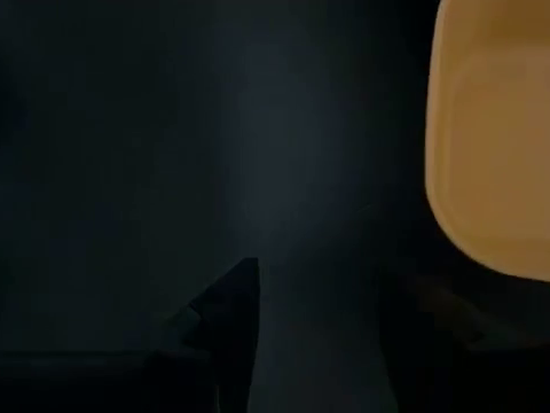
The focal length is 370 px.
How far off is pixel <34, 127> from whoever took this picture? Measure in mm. That's 236 millimetres.
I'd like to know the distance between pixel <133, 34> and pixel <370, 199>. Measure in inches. Just about 6.7 inches.
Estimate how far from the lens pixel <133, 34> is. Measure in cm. About 22.1 centimetres from the camera.
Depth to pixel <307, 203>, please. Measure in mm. 187 millimetres from the camera.
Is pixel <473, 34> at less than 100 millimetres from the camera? No.
